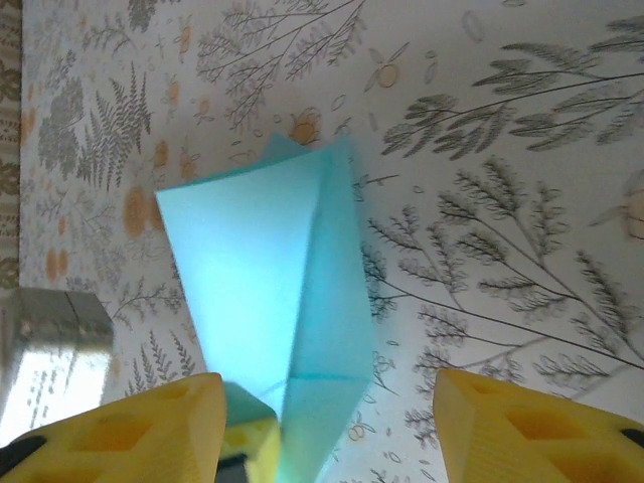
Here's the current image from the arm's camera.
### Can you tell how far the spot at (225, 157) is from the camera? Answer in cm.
Approx. 22.7 centimetres

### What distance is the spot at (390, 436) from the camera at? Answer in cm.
Approx. 15.5 centimetres

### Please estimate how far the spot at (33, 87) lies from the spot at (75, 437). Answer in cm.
Approx. 59.4 centimetres

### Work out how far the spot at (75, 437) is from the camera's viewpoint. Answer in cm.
Approx. 6.4 centimetres

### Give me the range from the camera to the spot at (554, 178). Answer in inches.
Approx. 4.7 inches

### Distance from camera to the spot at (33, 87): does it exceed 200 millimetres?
Yes

